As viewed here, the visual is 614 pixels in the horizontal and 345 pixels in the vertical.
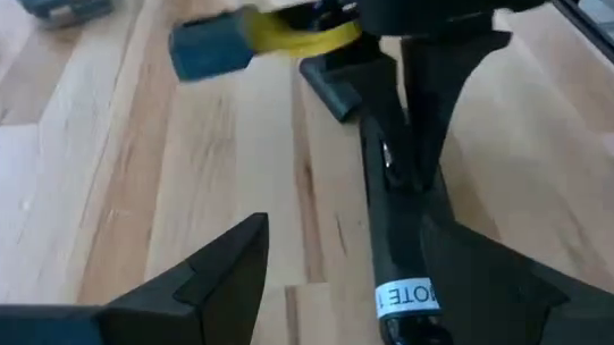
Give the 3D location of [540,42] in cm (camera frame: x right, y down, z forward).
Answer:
(18.1, -10.0, 27.8)

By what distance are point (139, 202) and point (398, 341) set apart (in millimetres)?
147

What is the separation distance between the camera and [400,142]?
166mm

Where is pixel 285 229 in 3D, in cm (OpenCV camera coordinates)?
(-1.1, 2.9, 18.8)

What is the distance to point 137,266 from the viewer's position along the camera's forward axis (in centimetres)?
17.8

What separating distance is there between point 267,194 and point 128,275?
0.077m

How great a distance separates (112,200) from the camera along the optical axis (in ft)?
0.661

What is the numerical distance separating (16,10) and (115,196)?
9.97 inches

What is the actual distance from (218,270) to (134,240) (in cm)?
13.7

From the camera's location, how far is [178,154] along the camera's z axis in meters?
0.219

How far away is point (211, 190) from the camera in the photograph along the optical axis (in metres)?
0.204

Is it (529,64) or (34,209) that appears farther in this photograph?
(529,64)

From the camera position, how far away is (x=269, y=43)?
0.128 metres

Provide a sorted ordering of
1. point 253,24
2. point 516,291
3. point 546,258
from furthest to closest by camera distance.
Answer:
point 546,258 > point 253,24 > point 516,291

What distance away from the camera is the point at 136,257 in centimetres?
18.1

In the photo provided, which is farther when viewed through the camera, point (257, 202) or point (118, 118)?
point (118, 118)

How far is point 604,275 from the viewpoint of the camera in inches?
6.65

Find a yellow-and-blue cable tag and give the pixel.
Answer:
[251, 36]
